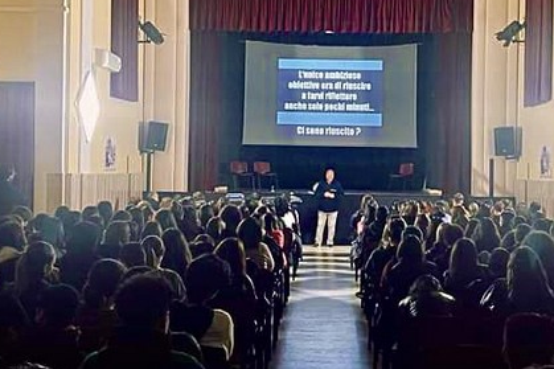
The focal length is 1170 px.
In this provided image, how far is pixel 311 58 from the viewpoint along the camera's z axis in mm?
22107

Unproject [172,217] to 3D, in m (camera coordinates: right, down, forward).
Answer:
(-0.91, 0.29, 10.31)

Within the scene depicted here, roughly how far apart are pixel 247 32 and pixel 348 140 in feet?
10.0

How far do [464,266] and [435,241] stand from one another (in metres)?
2.51

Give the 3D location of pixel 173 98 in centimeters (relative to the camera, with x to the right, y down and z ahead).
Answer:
(-180, -150, 2050)

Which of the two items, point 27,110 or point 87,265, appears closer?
point 87,265

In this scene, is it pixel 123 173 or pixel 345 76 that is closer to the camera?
pixel 123 173

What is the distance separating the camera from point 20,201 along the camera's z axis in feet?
45.8

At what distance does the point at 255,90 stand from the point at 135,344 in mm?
18805

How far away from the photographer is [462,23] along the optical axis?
2037 centimetres

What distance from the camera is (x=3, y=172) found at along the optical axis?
15.3 metres

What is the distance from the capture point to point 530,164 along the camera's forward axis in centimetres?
1871

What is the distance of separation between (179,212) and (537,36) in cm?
799

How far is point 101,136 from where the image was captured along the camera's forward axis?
652 inches

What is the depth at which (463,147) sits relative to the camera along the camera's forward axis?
21548mm

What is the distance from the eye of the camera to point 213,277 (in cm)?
632

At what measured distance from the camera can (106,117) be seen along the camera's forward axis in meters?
17.0

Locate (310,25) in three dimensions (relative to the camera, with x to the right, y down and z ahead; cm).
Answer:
(58, -278, 2049)

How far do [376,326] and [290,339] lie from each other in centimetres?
173

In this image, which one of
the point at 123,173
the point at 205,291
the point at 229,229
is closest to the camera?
the point at 205,291

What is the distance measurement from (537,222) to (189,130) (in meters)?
11.3

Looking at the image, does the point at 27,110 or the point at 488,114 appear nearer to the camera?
the point at 27,110

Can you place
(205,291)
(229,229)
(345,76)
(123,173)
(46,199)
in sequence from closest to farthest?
(205,291) < (229,229) < (46,199) < (123,173) < (345,76)
